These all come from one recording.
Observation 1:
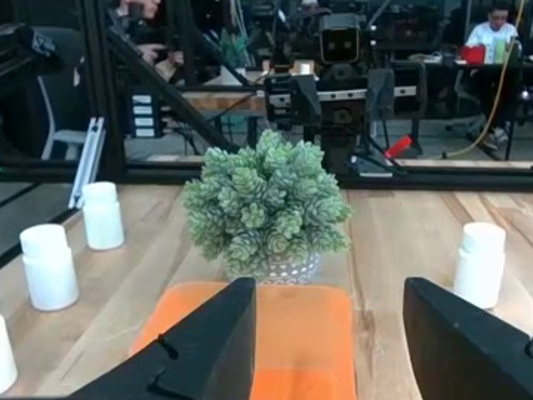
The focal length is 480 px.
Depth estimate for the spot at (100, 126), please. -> 760 mm
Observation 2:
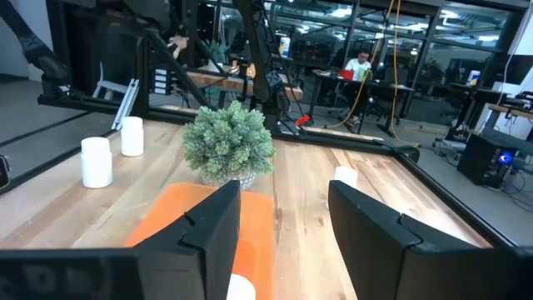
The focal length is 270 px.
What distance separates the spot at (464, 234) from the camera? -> 448 mm
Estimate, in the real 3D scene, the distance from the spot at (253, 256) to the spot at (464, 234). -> 367 mm
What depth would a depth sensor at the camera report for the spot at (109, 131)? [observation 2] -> 632 mm
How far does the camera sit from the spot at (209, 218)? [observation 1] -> 404 mm
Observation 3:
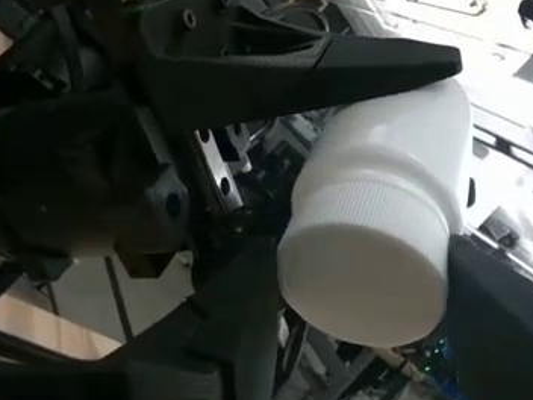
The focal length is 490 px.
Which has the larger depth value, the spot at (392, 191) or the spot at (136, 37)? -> The spot at (136, 37)
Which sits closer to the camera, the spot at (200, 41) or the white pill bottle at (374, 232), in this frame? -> The white pill bottle at (374, 232)
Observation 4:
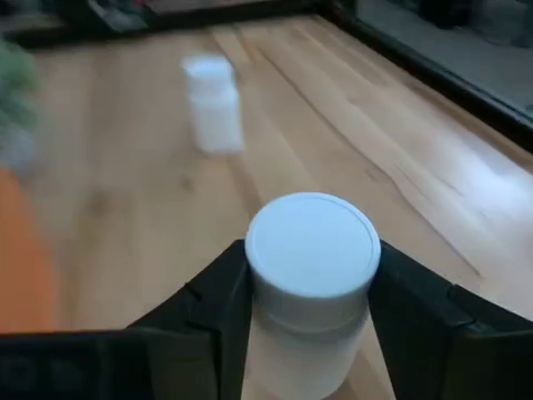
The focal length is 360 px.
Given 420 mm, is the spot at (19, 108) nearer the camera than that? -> Yes
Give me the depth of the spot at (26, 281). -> 188 mm
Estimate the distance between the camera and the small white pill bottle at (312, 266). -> 88 mm
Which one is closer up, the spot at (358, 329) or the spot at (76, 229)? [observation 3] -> The spot at (358, 329)
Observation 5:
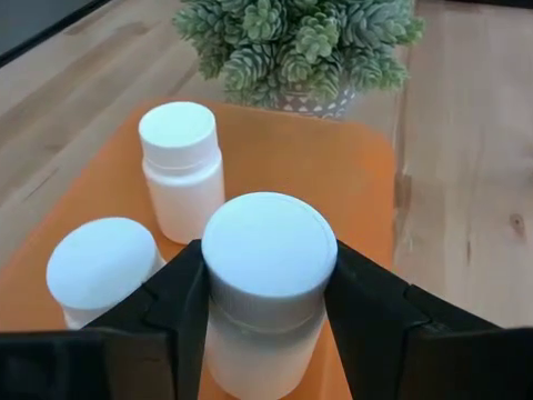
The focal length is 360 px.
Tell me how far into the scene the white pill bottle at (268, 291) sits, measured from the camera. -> 85 mm
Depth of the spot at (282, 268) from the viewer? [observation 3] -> 93 mm
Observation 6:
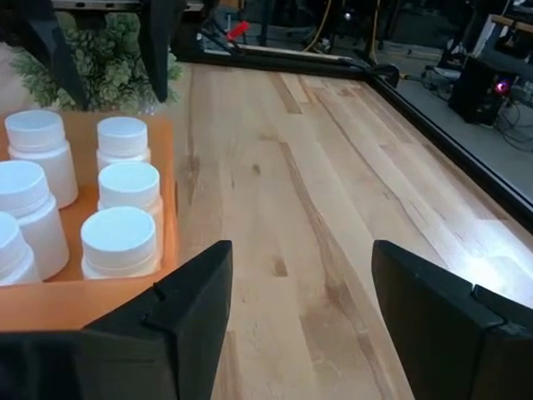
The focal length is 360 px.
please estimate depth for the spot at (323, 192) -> 377 mm
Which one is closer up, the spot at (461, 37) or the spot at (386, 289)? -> The spot at (386, 289)
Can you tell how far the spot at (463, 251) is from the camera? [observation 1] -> 422 mm
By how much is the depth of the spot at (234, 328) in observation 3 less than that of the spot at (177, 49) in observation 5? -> 302 mm
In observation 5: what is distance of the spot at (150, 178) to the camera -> 171 mm
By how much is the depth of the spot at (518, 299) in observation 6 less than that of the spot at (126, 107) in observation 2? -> 397 mm
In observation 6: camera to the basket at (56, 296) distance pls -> 163 mm
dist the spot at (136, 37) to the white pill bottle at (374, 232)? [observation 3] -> 70 mm
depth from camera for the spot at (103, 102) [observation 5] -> 300 mm
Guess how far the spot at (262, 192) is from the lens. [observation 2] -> 482 mm
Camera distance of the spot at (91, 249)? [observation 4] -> 241 mm
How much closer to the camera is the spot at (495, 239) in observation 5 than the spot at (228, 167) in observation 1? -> 196 mm
